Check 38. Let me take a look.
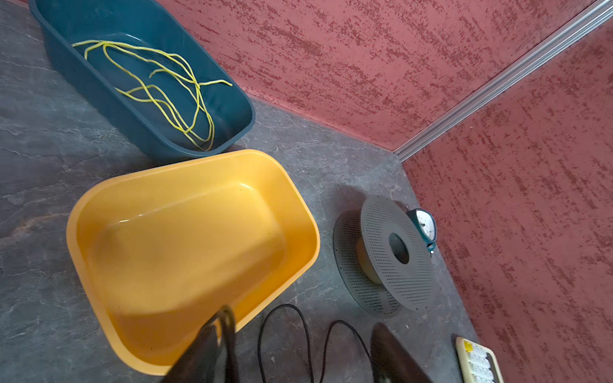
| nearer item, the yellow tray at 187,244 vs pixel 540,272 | the yellow tray at 187,244 |
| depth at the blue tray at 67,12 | 28.4 centimetres |
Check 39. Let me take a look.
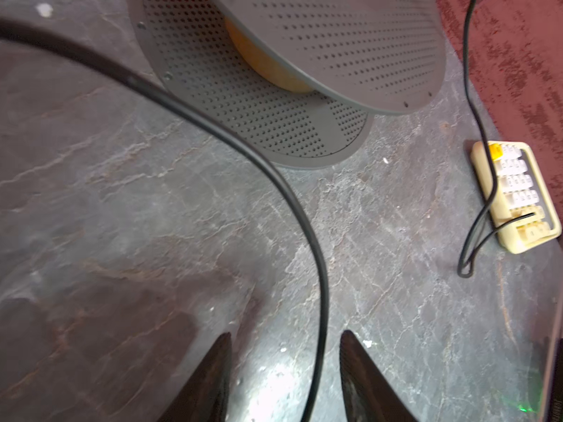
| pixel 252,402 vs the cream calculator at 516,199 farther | the cream calculator at 516,199 |
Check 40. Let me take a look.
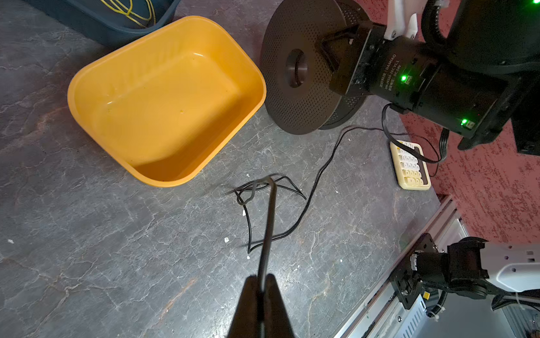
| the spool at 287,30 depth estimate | 33.8 centimetres |
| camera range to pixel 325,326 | 38.0 centimetres |
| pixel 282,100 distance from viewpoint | 36.8 centimetres |
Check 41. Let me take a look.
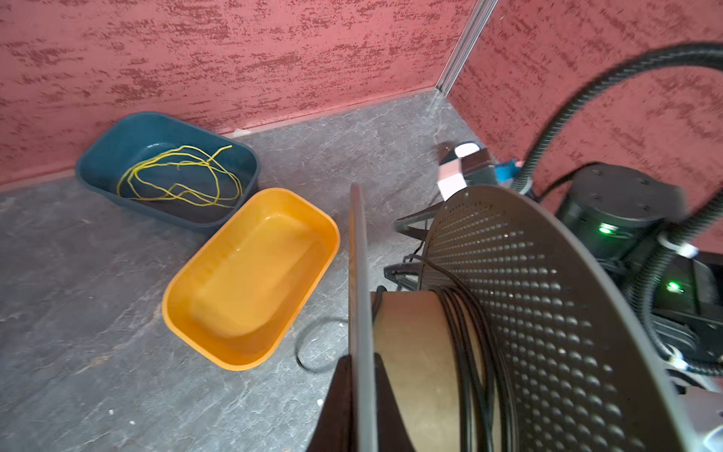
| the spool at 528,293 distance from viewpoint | 9.6 centimetres |
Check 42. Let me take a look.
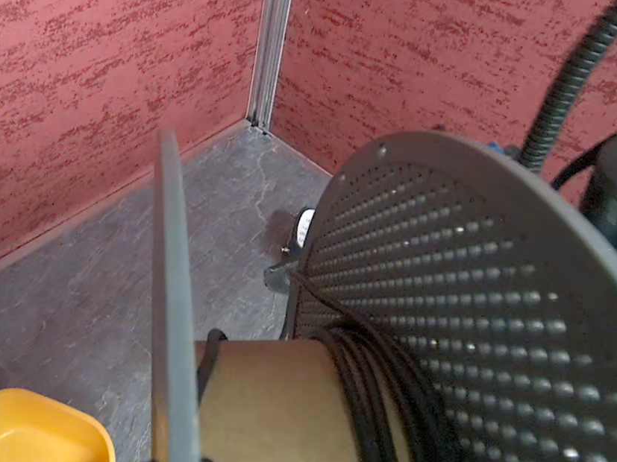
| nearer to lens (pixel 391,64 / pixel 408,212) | pixel 408,212 |
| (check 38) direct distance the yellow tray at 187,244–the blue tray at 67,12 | 29.3 centimetres |
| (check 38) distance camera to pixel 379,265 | 39.3 centimetres |
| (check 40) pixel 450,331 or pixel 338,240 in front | pixel 338,240 |
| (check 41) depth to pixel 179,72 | 42.0 centimetres |
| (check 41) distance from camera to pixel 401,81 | 72.4 centimetres |
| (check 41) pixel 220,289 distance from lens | 40.2 centimetres |
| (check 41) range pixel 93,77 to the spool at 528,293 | 57.4 centimetres |
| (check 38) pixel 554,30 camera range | 60.6 centimetres |
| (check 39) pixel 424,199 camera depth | 22.3 centimetres |
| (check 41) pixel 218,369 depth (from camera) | 36.1 centimetres |
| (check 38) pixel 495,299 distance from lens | 66.0 centimetres |
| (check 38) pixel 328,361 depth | 33.9 centimetres |
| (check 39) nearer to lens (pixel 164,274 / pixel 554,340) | pixel 164,274 |
